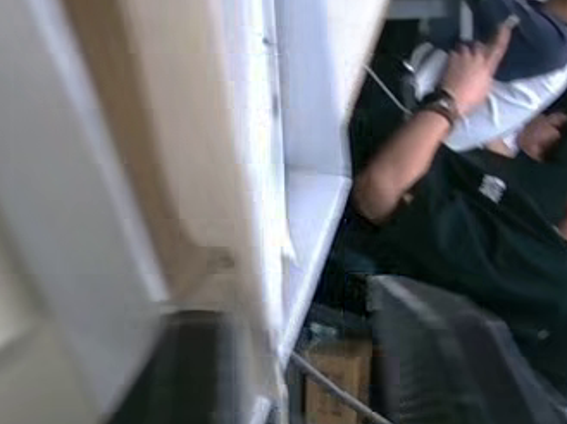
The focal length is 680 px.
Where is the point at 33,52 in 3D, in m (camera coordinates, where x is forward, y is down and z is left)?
(0.067, -0.016, 0.025)

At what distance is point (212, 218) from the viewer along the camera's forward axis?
0.288 feet

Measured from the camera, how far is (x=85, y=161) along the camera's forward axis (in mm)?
74

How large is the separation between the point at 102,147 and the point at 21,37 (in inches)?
0.56

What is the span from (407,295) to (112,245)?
0.038 metres

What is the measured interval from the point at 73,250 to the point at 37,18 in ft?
0.099

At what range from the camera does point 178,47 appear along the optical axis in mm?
72

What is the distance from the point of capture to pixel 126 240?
0.081 m

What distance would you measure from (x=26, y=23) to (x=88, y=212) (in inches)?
0.91

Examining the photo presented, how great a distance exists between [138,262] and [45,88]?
25mm

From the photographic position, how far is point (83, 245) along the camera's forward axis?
3.25 inches

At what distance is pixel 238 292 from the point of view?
9.5cm

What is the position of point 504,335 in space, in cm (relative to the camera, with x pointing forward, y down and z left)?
(8.1, 1.5, -2.6)

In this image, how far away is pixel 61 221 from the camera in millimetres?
80

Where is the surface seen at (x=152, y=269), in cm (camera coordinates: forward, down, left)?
(8.6, 0.7, 1.7)

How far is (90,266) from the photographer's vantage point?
0.277 feet

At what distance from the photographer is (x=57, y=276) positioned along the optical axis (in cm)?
8.6
